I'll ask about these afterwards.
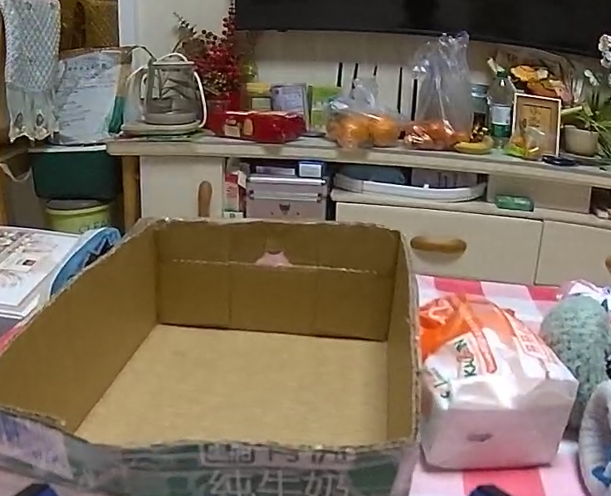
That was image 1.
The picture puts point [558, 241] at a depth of 1.49 metres.
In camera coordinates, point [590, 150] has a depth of 1.54 metres.
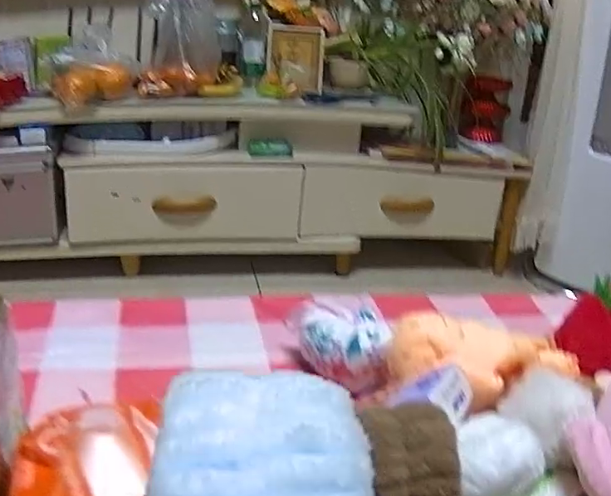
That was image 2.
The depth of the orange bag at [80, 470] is 0.21 metres.
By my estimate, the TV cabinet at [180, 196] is 1.33 metres from the camera.
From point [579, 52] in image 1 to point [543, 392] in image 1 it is 1.53 metres.
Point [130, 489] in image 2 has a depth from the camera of 0.20 metres.
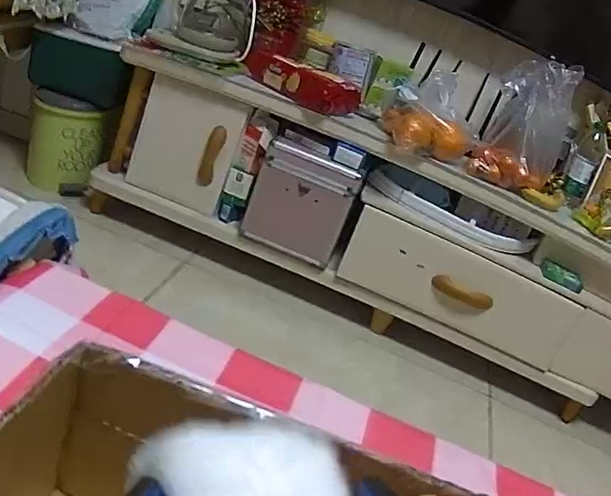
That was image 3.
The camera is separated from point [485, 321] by 1.29 metres.
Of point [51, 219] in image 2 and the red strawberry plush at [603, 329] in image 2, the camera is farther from point [51, 219] in image 2.
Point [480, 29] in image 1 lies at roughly 1.60 metres from the camera.
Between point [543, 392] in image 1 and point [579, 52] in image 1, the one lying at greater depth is point [579, 52] in image 1.
